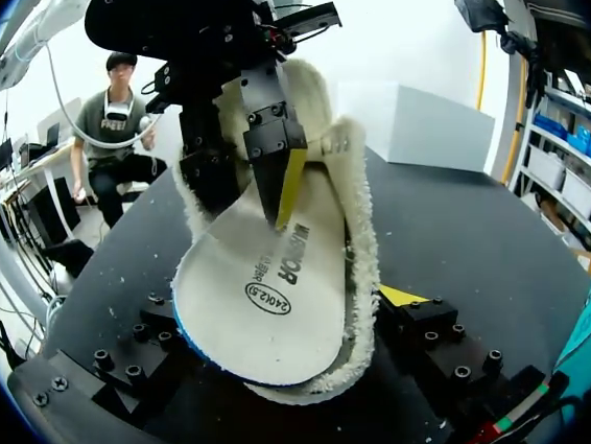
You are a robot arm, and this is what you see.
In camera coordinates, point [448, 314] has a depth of 64 mm.
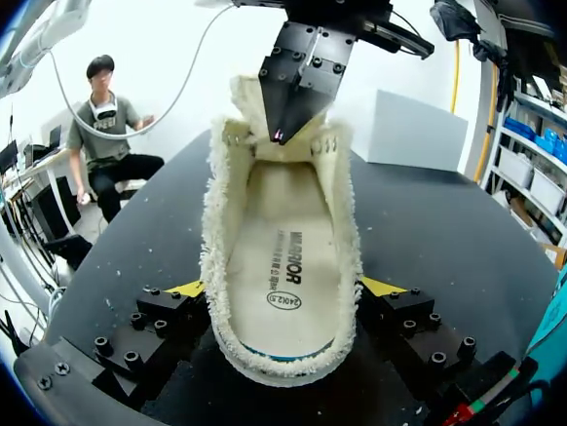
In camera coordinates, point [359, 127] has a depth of 369 mm.
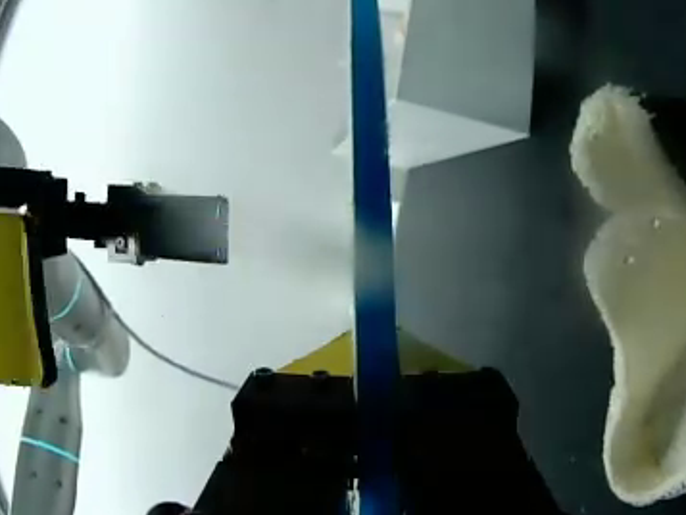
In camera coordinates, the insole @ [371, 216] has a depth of 84 mm.
